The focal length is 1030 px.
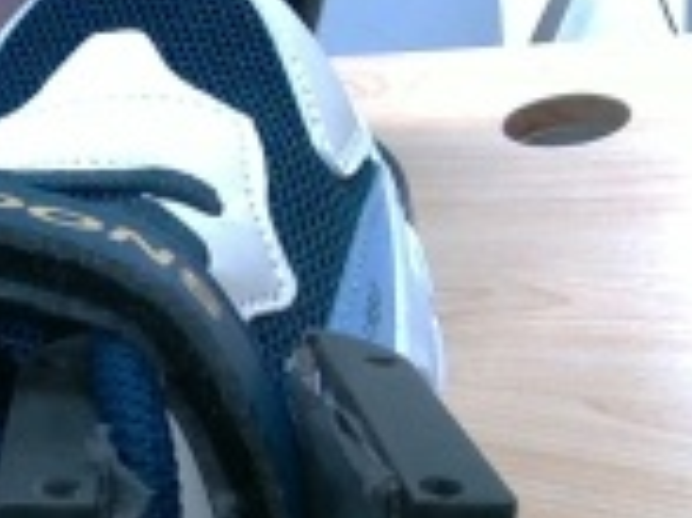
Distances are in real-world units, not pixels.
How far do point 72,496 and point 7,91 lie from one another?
0.115 metres

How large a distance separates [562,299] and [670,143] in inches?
4.29

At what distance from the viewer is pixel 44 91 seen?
0.166 metres

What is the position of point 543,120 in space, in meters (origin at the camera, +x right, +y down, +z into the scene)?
(0.080, -0.058, 0.470)

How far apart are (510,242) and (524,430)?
0.332ft

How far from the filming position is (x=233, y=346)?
0.091m

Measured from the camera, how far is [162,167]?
5.85 inches

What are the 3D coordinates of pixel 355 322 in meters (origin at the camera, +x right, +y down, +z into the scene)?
(0.001, 0.010, 0.157)

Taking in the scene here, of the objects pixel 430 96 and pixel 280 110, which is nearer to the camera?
pixel 280 110

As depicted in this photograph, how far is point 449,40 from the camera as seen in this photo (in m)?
1.843

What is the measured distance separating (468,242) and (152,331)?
311mm

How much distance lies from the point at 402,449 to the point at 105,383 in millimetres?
27

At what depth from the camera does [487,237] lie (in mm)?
396

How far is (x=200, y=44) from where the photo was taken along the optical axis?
172 millimetres

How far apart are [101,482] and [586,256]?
31.5cm

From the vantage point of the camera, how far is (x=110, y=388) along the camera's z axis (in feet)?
0.295

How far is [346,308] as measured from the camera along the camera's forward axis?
0.518 feet

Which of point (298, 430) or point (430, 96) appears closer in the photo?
point (298, 430)

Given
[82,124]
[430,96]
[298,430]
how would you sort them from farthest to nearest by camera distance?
[430,96] > [82,124] > [298,430]

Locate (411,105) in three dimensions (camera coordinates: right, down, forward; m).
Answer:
(0.028, -0.070, 0.504)

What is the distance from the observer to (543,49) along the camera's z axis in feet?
1.742

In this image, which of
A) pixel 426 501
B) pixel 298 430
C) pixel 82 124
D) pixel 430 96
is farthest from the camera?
pixel 430 96

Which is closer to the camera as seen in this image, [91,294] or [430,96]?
[91,294]
